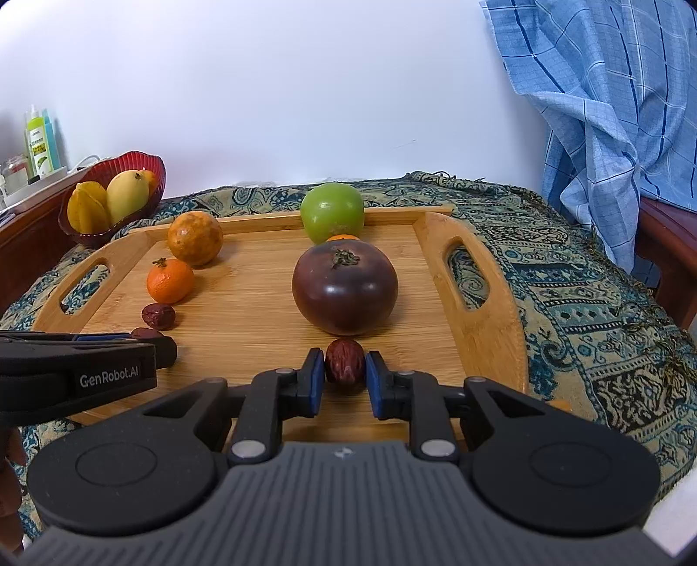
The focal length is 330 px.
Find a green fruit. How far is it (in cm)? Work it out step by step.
Pixel: (332, 209)
Endpoints: (301, 217), (363, 205)
Apparent span = sqrt((363 - 301)**2 + (217 - 205)**2) = 63 px
True span ~ 5.5 cm
Distance = focal length * true span / apparent span = 330 * 5.5 / 63 = 28.8 cm
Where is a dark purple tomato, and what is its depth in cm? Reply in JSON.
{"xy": [344, 281], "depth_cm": 18.2}
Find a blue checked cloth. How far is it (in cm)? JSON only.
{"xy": [567, 48], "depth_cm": 37.9}
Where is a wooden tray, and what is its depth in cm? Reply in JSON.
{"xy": [240, 325], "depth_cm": 21.5}
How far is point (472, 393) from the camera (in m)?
0.079
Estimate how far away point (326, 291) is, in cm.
18.2
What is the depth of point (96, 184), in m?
0.371
